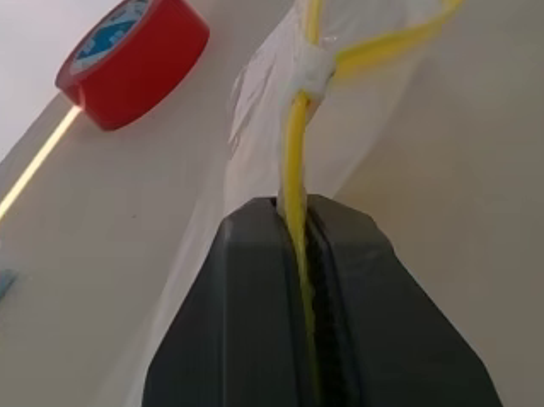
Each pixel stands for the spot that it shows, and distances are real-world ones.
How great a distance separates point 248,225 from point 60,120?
558mm

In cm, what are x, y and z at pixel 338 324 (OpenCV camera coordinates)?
(0.7, 1.2, 6.9)

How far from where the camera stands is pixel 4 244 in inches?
18.93

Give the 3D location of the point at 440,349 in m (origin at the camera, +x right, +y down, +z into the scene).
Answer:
(0.016, 0.014, 0.067)

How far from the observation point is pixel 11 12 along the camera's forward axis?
792 mm

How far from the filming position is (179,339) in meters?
0.070

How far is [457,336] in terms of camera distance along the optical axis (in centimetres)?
6.9

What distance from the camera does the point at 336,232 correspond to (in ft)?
0.265

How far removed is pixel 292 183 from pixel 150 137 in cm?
35.9

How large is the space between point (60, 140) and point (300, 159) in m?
0.507

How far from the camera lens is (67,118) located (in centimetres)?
59.8

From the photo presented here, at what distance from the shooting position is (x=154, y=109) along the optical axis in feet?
1.533

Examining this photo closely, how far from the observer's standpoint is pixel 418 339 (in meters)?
0.068

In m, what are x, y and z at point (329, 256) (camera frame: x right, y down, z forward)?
(0.006, 0.006, 0.077)

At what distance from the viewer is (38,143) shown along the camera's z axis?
1.974 ft
